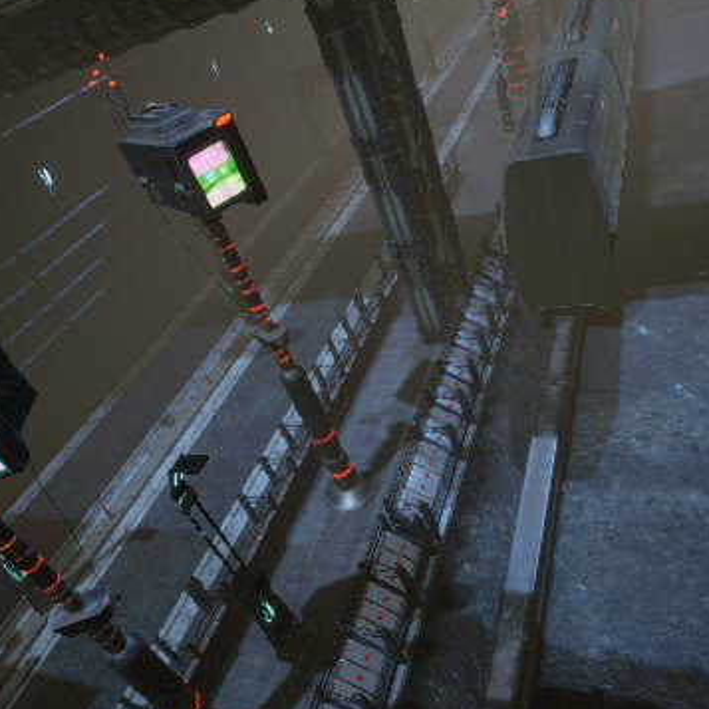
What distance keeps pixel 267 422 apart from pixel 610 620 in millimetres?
10911

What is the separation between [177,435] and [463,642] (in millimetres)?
11468

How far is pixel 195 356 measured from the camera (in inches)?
951

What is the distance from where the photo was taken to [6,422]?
6.71 meters

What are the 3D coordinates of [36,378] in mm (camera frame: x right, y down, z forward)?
(-10629, 834, 21479)

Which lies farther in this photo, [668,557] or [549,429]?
[549,429]

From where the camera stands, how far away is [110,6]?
15.5 m

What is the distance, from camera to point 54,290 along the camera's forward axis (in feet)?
73.1

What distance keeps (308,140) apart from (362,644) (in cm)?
3231

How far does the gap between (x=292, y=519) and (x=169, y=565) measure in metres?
3.36

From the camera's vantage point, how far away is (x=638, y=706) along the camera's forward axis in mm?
10912

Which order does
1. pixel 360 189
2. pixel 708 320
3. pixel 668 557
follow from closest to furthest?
pixel 668 557
pixel 708 320
pixel 360 189

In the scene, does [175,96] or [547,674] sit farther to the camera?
[175,96]

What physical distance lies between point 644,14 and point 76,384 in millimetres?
42827

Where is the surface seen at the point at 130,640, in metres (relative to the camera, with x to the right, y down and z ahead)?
(-3.32, 4.25, 9.38)

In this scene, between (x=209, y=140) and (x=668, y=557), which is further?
(x=668, y=557)

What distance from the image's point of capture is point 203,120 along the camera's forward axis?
33.8ft

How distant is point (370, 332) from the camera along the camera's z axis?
790 inches

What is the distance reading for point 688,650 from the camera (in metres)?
11.3

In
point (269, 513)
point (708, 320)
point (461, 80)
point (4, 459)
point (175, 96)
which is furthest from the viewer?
point (461, 80)

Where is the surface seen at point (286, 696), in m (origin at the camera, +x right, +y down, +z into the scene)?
(-1.29, 6.60, 12.13)

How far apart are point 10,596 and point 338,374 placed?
10.8 meters

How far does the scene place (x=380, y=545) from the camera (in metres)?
14.2
